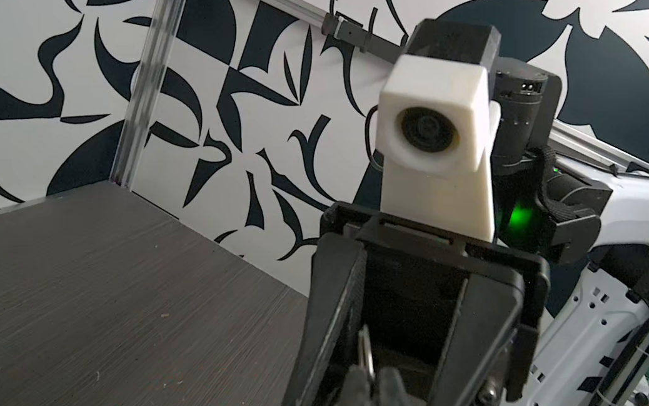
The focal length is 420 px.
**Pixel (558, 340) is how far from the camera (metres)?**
It's 0.444 m away.

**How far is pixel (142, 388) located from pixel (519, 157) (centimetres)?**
The distance is about 50.2 cm.

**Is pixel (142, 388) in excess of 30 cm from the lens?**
Yes.

